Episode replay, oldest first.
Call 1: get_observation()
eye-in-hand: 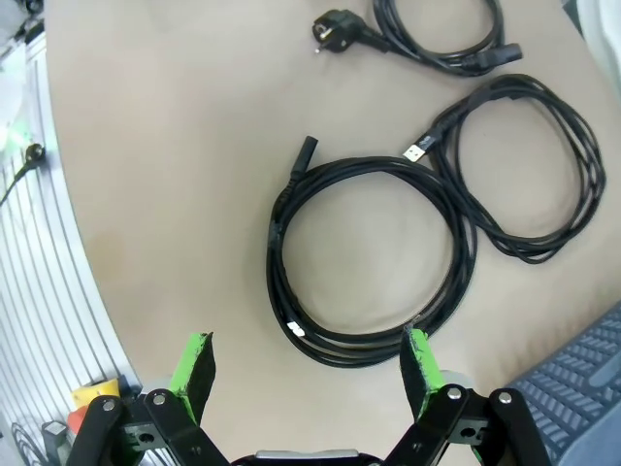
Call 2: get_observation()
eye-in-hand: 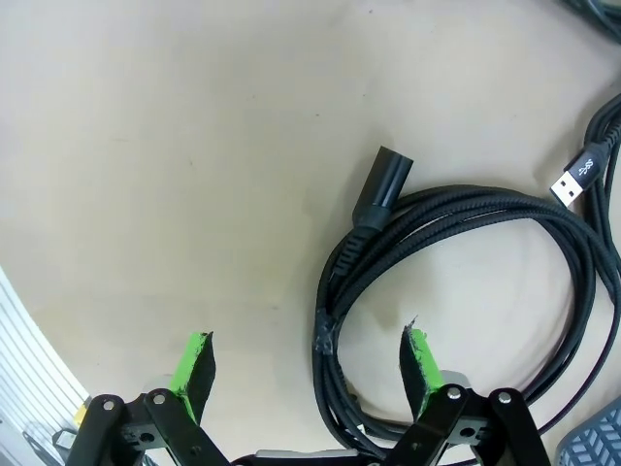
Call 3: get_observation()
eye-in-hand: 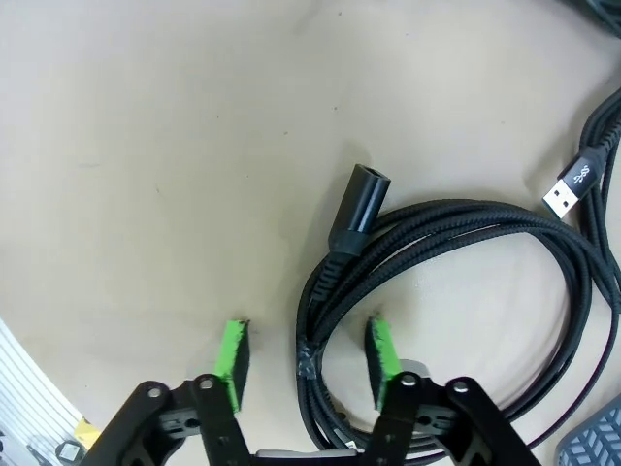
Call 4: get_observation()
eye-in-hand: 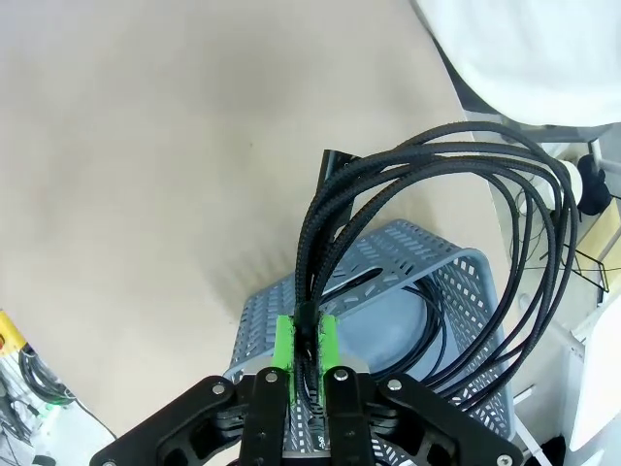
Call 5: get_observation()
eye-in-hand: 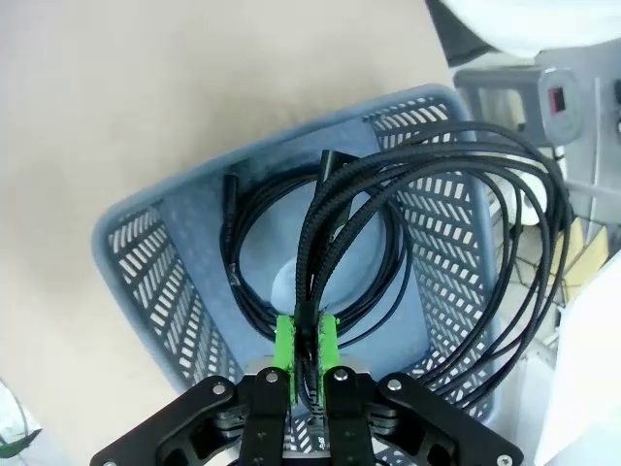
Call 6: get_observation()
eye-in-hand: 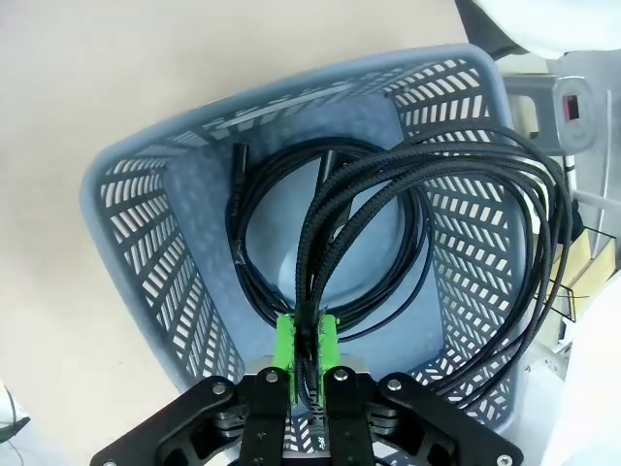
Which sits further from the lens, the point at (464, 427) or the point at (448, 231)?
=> point at (448, 231)
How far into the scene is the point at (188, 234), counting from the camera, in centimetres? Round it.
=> 27
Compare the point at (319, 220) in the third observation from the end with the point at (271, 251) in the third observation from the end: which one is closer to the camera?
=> point at (319, 220) in the third observation from the end
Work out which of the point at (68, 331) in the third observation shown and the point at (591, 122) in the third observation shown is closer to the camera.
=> point at (591, 122) in the third observation shown
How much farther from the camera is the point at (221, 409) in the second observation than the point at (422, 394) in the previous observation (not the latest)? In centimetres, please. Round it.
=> 10
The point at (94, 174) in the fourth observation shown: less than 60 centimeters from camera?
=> yes
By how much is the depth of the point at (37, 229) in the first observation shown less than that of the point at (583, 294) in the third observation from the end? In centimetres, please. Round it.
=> 106
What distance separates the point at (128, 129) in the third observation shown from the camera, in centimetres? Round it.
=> 13
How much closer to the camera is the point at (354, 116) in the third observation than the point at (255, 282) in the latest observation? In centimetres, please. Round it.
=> 16
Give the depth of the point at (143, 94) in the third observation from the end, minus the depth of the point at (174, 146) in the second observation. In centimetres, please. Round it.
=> 14
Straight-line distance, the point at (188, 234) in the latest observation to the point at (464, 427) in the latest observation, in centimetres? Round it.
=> 24
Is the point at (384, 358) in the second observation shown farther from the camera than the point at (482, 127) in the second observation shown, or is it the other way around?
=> point at (384, 358) in the second observation shown
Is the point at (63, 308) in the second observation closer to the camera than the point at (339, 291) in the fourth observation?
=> yes
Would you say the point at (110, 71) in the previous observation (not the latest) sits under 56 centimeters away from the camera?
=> yes
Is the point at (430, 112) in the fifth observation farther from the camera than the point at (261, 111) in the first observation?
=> no
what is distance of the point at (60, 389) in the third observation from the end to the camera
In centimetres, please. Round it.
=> 51
